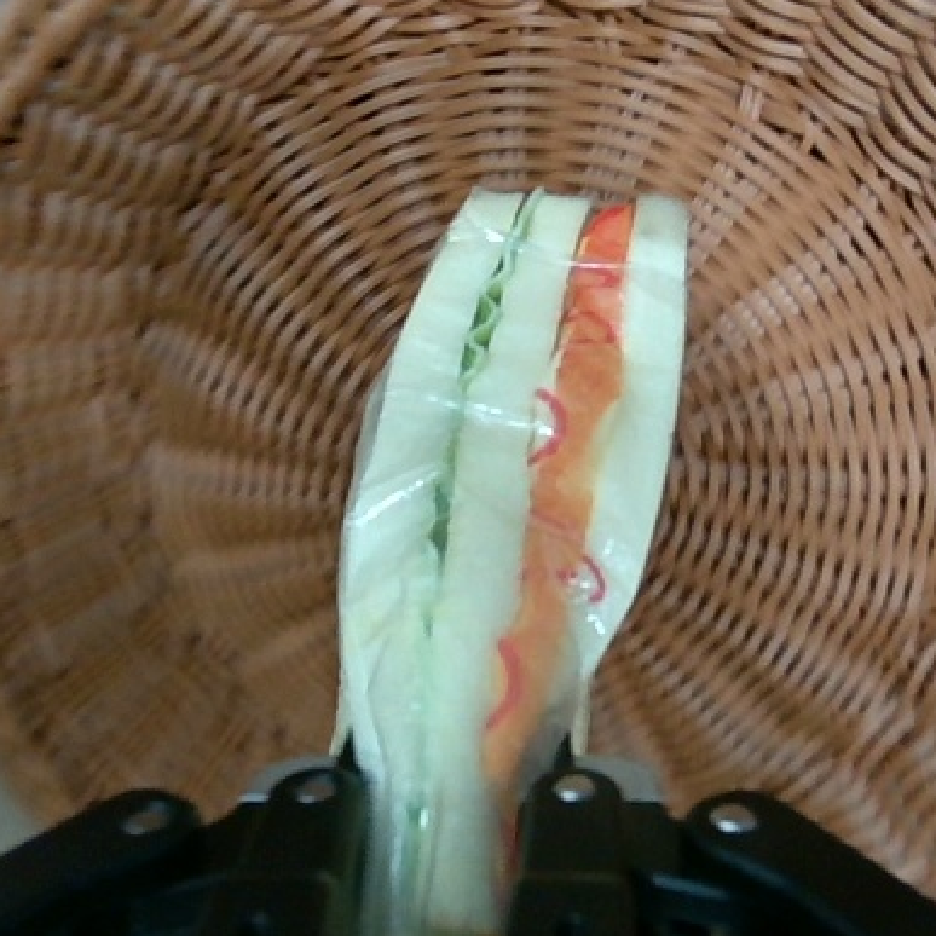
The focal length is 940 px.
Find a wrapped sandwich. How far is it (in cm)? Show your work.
Pixel: (521, 523)
Opposite edges: (342, 554), (626, 610)
Size in pixels = √((626 − 342)² + (610 − 554)²) = 289 px
True size ≈ 4.5 cm
Depth = focal length × true size ÷ size in pixels = 940 × 4.5 ÷ 289 = 14.6 cm
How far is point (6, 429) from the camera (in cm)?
22.7
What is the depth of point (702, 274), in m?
0.230
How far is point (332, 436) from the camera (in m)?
0.248
